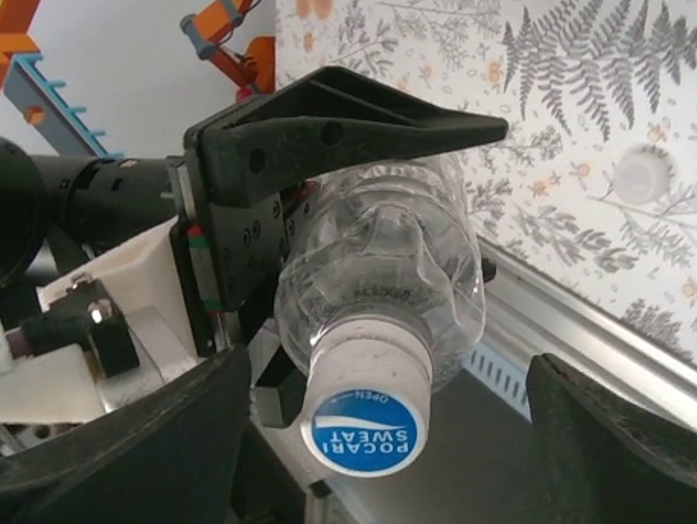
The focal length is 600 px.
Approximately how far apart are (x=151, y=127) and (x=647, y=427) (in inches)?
29.82

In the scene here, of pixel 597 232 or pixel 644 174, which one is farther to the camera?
pixel 597 232

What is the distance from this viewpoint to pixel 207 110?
794 millimetres

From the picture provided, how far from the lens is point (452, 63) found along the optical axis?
492 mm

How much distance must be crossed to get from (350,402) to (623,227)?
0.324m

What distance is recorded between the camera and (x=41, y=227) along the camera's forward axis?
0.218 m

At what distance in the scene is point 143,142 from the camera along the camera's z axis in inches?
30.12

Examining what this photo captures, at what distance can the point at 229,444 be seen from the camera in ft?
0.428

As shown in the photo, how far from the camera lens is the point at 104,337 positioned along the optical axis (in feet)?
0.468

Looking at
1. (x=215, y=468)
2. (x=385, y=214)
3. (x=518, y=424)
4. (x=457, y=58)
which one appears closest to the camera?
(x=215, y=468)

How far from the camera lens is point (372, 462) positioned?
135mm

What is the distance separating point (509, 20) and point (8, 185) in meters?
0.358

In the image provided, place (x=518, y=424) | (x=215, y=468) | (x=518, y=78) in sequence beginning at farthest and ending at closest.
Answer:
(x=518, y=424), (x=518, y=78), (x=215, y=468)

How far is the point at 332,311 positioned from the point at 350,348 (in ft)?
0.076

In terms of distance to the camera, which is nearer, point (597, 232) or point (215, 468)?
point (215, 468)

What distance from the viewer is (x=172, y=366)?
14.9 cm

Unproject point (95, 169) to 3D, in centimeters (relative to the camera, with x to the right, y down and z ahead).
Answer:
(-9.5, -3.5, 23.5)

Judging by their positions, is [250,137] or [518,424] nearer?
[250,137]

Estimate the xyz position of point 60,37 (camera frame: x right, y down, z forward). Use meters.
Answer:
(-0.307, -0.240, 0.670)

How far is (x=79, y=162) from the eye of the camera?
24.0cm

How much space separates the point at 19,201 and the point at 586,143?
1.114ft

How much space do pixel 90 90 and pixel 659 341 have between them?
64.5 cm

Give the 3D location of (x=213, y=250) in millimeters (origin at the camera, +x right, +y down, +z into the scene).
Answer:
(-41, -3, 188)
